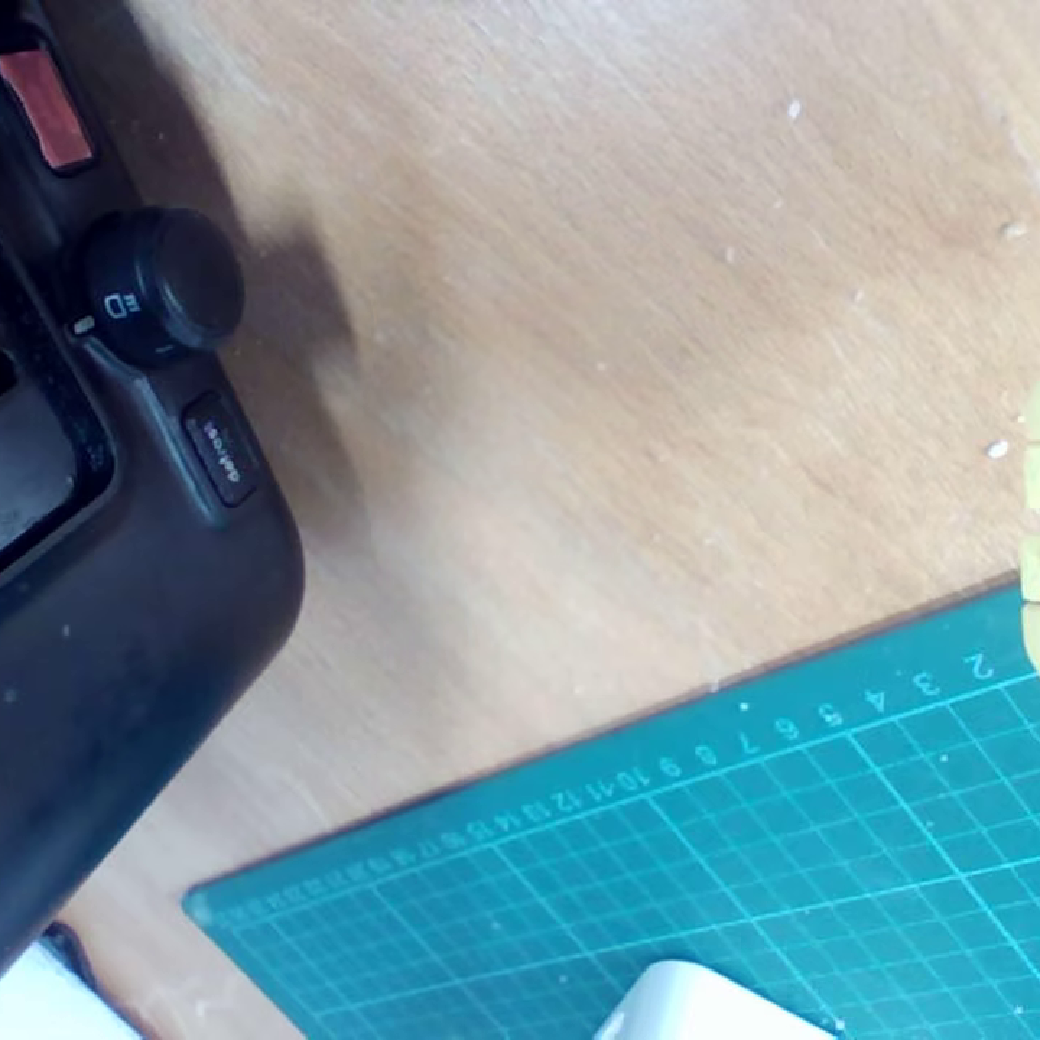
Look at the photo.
the dial seen at x=161, y=286 grasp width = 39mm
the dial seen at x=161, y=286 camera range = 262mm
